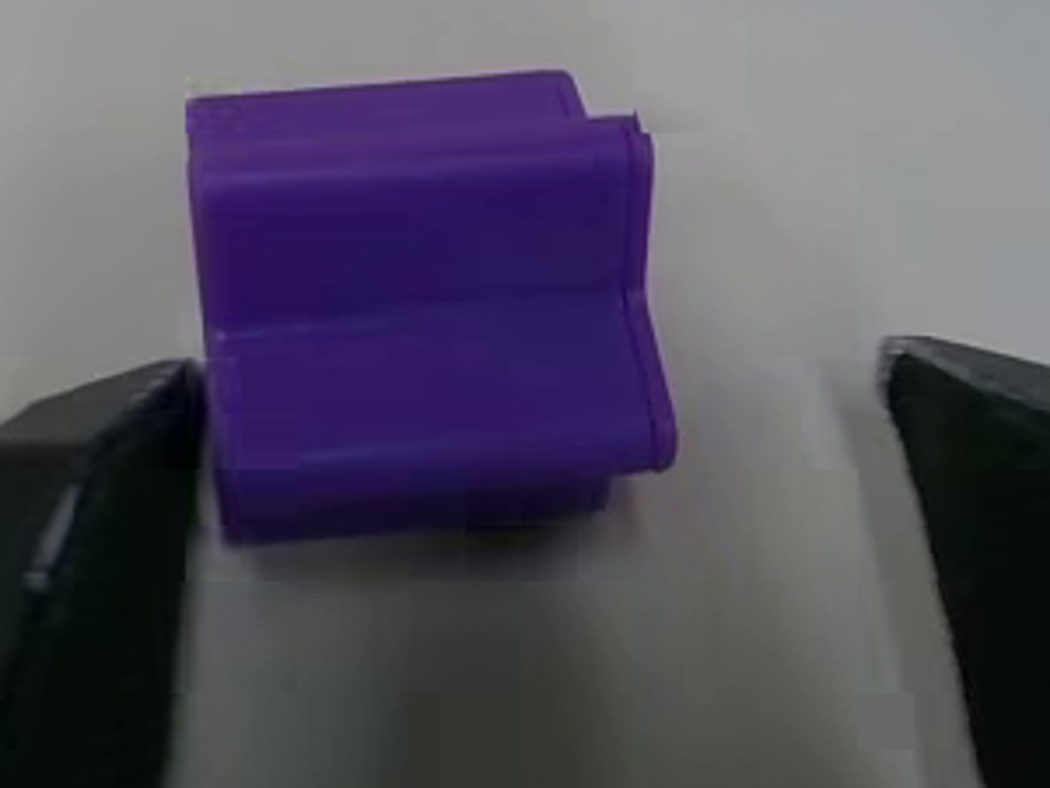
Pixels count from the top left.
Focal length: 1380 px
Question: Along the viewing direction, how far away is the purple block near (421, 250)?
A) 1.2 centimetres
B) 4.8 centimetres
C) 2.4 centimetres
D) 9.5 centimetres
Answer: D)

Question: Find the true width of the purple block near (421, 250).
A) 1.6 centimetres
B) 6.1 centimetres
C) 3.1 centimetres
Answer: C)

